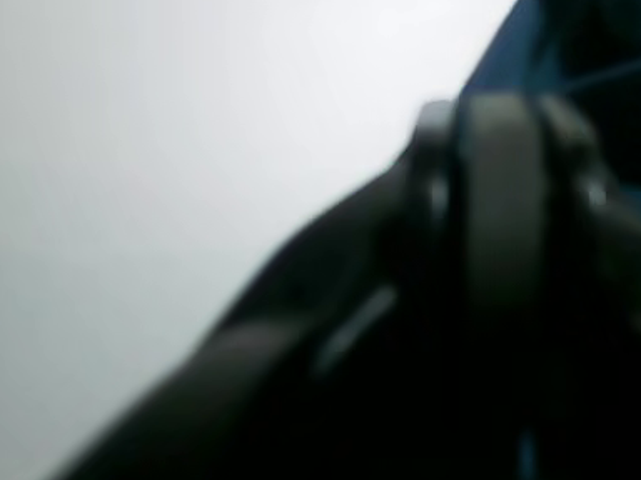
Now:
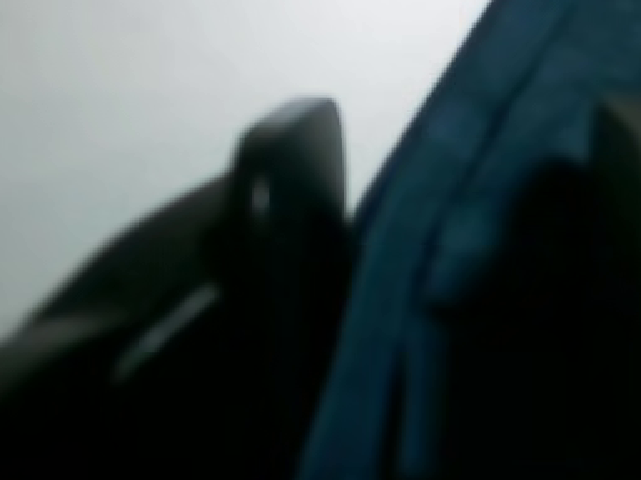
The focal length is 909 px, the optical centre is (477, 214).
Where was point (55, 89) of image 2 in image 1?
[14, 313]
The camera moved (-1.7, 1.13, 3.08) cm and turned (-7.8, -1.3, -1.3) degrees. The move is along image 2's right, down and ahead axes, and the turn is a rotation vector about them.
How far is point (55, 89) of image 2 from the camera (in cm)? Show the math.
In image 1: (14, 313)
Lens distortion: small
Without the rotation = (14, 313) rotated by (7.8, 1.3, 1.3) degrees = (41, 178)
Parallax in y = 178 - 89 = 89 px
Pixels from centre = 178 - 214 = -36 px
Depth = (focal length * move down - pixels from centre * move ahead) / parallax = (909 * 1.13 - (-36) * 3.08) / 89 = (1027.17 - (-110.88)) / 89 = 1138.05 / 89 = 12.8 cm
